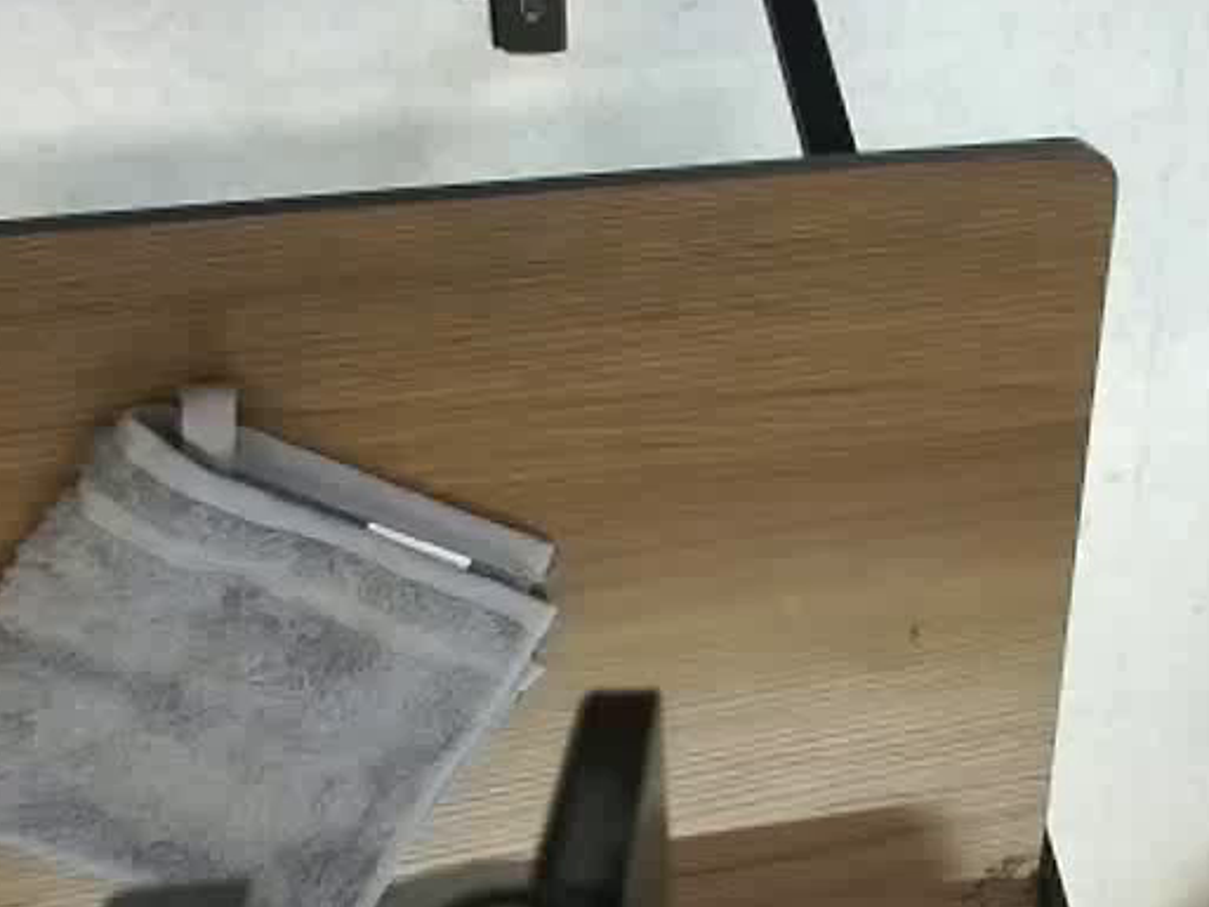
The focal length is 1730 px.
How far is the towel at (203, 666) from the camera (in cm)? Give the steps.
Physical size ≈ 16.8 cm
Endpoints: (7, 574), (446, 781)
Apparent size = √((446 - 7)² + (781 - 574)²) = 485 px
Depth = focal length × physical size / apparent size = 1730 × 16.8 / 485 = 59.9 cm
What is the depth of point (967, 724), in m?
0.73
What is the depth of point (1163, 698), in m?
1.68
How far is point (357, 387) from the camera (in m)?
0.58
